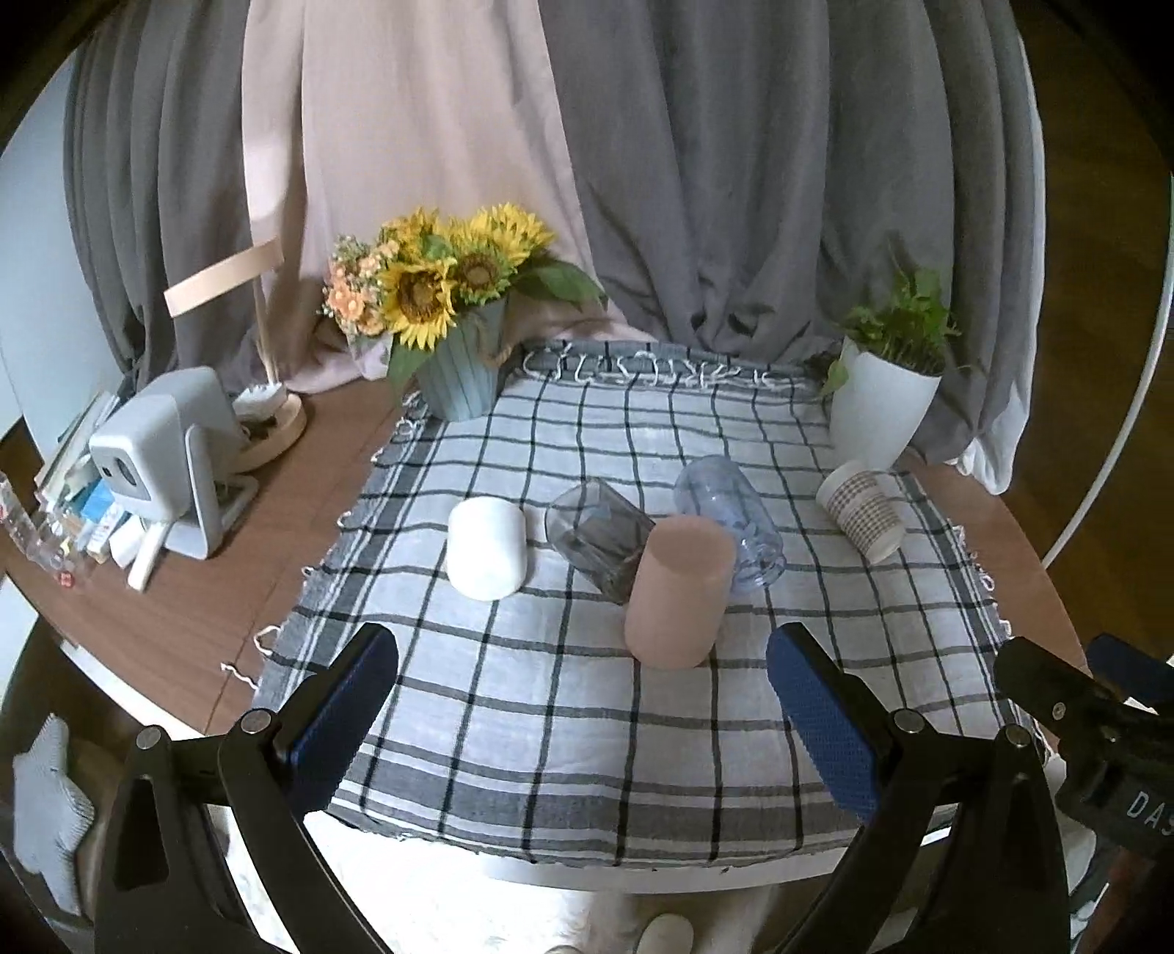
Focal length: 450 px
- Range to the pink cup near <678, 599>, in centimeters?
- about 27.0 centimeters
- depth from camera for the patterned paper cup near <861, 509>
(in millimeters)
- about 383 millimeters
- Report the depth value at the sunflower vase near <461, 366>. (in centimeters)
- about 51.7 centimeters
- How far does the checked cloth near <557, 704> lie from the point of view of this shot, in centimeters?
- about 29.9 centimeters
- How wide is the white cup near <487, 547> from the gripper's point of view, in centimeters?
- about 6.6 centimeters
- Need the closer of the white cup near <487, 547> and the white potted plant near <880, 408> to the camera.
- the white cup
